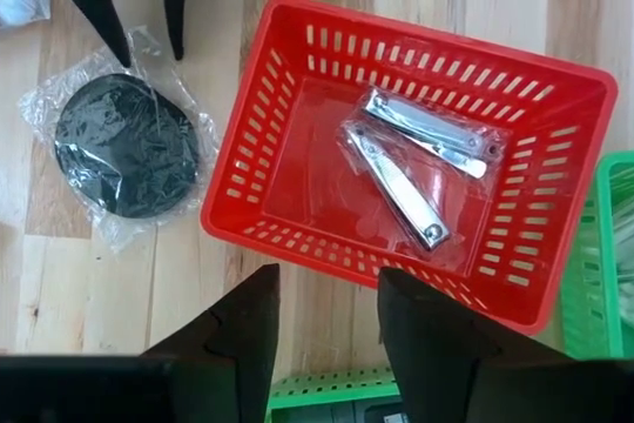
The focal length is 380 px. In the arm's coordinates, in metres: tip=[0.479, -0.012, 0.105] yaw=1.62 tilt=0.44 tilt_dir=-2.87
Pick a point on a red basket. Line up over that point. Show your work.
Red basket: pixel (330, 48)
Where the gripper would land: (331, 266)
Gap right in the image ~ 0.000 m
Gap up in the image ~ 0.108 m
Image right, in the arm's axes = (cos(yaw), sin(yaw)) = (cos(1.62), sin(1.62)) = (-0.049, 0.999)
Image up, in the arm's axes = (-sin(yaw), cos(yaw)) = (-0.999, -0.049)
Move = gap right * image right + gap up * image up = 0.000 * (-0.049, 0.999) + 0.108 * (-0.999, -0.049) = (-0.108, -0.005) m
Target = tip + move = (0.479, -0.012) + (-0.108, -0.005) = (0.371, -0.017) m
Length of the move = sqrt((-0.108)**2 + (-0.005)**2) = 0.108 m
Lined up before moving (within 0.02 m)? 0.108 >= 0.02, so no
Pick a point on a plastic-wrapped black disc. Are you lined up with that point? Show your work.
Plastic-wrapped black disc: pixel (126, 142)
Where the gripper would land: (331, 266)
Gap right in the image ~ -0.127 m
Gap up in the image ~ 0.072 m
Image right, in the arm's axes = (cos(yaw), sin(yaw)) = (cos(1.62), sin(1.62)) = (-0.049, 0.999)
Image up, in the arm's axes = (-sin(yaw), cos(yaw)) = (-0.999, -0.049)
Move = gap right * image right + gap up * image up = -0.127 * (-0.049, 0.999) + 0.072 * (-0.999, -0.049) = (-0.066, -0.130) m
Target = tip + move = (0.479, -0.012) + (-0.066, -0.130) = (0.413, -0.142) m
Length of the move = sqrt((-0.066)**2 + (-0.130)**2) = 0.146 m
Lined up (within 0.02 m)? 0.146 >= 0.02, so no
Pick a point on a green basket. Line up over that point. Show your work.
Green basket: pixel (599, 338)
Where the gripper would land: (331, 266)
Gap right in the image ~ 0.112 m
Gap up in the image ~ -0.030 m
Image right, in the arm's axes = (cos(yaw), sin(yaw)) = (cos(1.62), sin(1.62)) = (-0.049, 0.999)
Image up, in the arm's axes = (-sin(yaw), cos(yaw)) = (-0.999, -0.049)
Move = gap right * image right + gap up * image up = 0.112 * (-0.049, 0.999) + (-0.030) * (-0.999, -0.049) = (0.024, 0.113) m
Target = tip + move = (0.479, -0.012) + (0.024, 0.113) = (0.503, 0.101) m
Length of the move = sqrt(0.024**2 + 0.113**2) = 0.116 m
Lined up before moving (within 0.02 m)? 0.116 >= 0.02, so no
